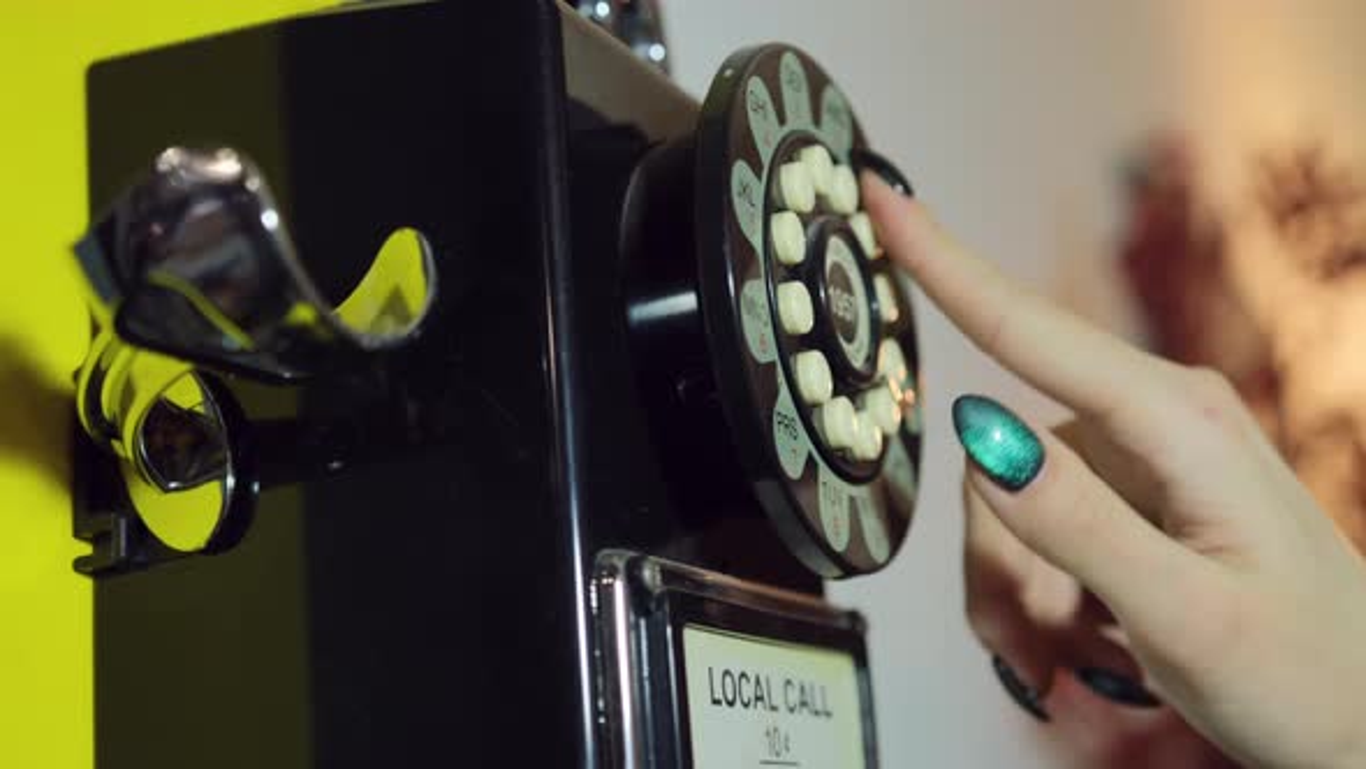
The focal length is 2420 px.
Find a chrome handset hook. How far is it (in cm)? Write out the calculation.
Pixel: (214, 316)
Edge pixels: (130, 496), (278, 214)
Apparent size = √((278 - 130)² + (496 - 214)²) = 318 px
Physical size ≈ 5.5 cm
Depth = focal length · physical size / apparent size = 2420 · 5.5 / 318 = 41.9 cm
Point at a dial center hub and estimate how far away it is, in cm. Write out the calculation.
Pixel: (848, 304)
Edge pixels: (832, 232), (862, 376)
Apparent size = √((862 - 832)² + (376 - 232)²) = 147 px
Physical size ≈ 3.3 cm
Depth = focal length · physical size / apparent size = 2420 · 3.3 / 147 = 54.3 cm
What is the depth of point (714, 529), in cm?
52.1
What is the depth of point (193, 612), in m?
0.49
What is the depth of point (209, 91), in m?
0.51
